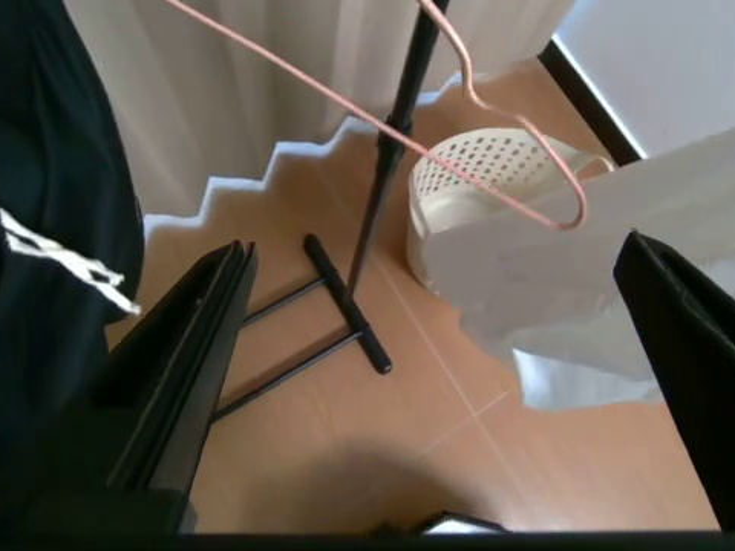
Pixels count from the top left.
### If you measured straight from the point at 645,124 to the point at 409,84 with a ruler, what would you get? Answer in a sentence.
It's about 1.22 metres.

### Between the point at 645,124 and the point at 409,84, which is at greater depth? Answer in a sentence.
The point at 645,124 is the farther one.

### whats closer to the camera the point at 150,202 or the point at 545,52
Answer in a sentence.
I'd say the point at 150,202.

